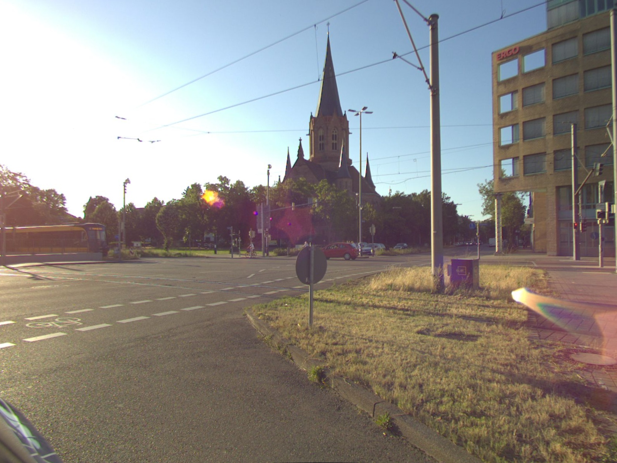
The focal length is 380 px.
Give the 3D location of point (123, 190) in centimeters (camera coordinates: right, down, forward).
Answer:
(-3169, -686, 6741)

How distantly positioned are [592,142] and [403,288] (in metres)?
35.9

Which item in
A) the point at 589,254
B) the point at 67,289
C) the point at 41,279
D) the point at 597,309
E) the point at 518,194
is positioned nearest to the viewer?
the point at 597,309

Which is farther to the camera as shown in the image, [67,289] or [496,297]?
[67,289]

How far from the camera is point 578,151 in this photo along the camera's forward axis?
118ft

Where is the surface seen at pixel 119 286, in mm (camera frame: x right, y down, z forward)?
(-6366, 1791, 13262)

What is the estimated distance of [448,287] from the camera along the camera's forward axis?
32.1 feet

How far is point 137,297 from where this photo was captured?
1018 cm

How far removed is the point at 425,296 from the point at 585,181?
35.4 meters

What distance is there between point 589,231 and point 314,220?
50859mm

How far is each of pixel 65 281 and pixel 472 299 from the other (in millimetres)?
14659

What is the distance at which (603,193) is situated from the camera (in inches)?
1379

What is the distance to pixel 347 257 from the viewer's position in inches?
1278

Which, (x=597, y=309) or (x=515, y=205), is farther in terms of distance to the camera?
(x=515, y=205)

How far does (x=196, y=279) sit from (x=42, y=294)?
539cm

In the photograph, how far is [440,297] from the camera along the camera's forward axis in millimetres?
9292

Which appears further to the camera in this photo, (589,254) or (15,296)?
(589,254)

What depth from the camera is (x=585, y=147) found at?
117 ft

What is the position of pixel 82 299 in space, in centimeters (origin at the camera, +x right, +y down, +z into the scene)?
(-554, 164, 967)

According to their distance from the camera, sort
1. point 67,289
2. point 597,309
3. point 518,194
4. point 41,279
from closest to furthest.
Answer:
1. point 597,309
2. point 67,289
3. point 41,279
4. point 518,194

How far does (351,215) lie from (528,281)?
201 feet

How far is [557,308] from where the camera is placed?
25.2 feet

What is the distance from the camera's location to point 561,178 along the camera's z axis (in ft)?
121
